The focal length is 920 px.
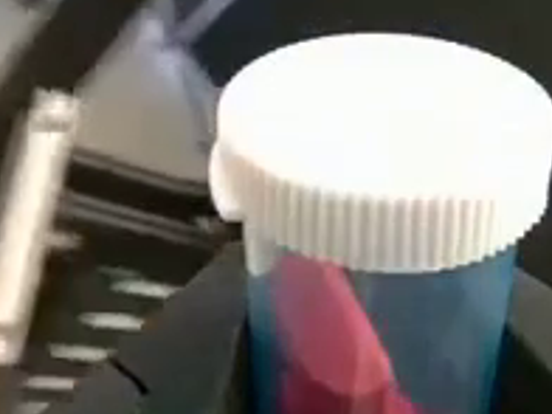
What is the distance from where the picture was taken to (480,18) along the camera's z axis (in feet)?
7.649

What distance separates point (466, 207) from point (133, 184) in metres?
0.624

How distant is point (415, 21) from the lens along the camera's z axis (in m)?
2.433

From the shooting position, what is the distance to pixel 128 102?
98.21 inches

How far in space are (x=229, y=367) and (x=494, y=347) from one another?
0.023 m

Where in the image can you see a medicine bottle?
(381, 353)

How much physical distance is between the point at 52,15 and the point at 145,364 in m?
0.434

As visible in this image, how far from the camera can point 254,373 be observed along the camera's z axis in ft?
0.272

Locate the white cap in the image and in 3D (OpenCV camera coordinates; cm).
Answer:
[387, 150], at (0.8, -0.4, 6.7)

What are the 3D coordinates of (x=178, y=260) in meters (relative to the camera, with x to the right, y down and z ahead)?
(-0.072, 0.038, 0.679)

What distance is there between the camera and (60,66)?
0.500m

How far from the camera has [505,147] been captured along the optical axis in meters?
0.067

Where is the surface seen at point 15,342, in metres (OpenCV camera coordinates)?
(-0.145, 0.074, 0.513)

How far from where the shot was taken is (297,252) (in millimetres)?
70

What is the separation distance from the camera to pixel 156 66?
277.2 cm

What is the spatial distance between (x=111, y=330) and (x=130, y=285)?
0.050 m
